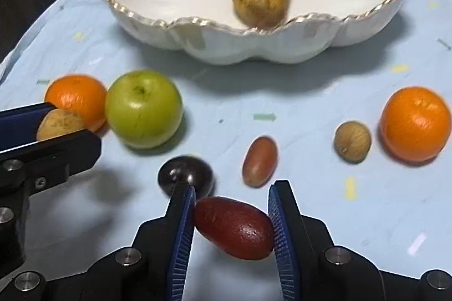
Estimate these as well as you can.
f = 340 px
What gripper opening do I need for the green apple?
Around 1.8 inches, I'd say.
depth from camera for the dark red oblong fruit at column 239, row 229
Looks like 4.0 inches.
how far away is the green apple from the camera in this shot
I'd estimate 7.3 inches.
